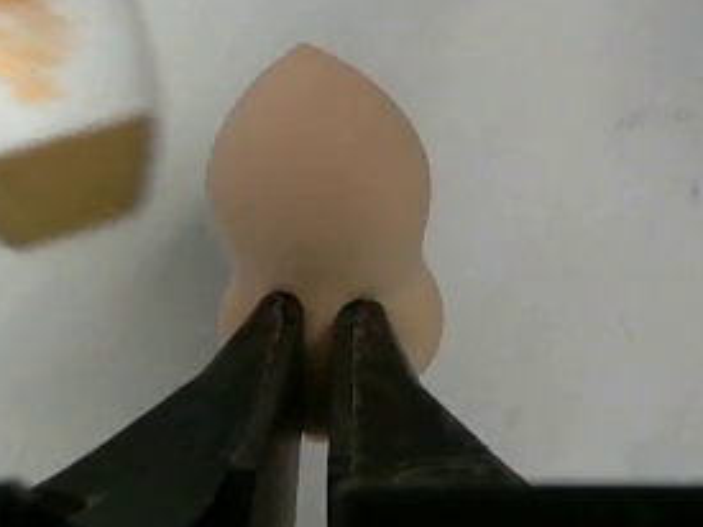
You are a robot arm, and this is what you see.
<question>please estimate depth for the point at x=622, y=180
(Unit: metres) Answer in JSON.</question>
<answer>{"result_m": 0.335}</answer>
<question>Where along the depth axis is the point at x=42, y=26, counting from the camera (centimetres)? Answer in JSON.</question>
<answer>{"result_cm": 24.2}</answer>
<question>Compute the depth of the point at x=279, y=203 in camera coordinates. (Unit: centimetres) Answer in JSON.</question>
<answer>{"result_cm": 13.4}</answer>
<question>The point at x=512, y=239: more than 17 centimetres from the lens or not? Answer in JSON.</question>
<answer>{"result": true}</answer>
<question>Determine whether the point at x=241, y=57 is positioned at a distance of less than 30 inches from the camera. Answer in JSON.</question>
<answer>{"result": true}</answer>
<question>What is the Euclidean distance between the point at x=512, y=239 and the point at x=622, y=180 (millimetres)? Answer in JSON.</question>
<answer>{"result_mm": 46}</answer>
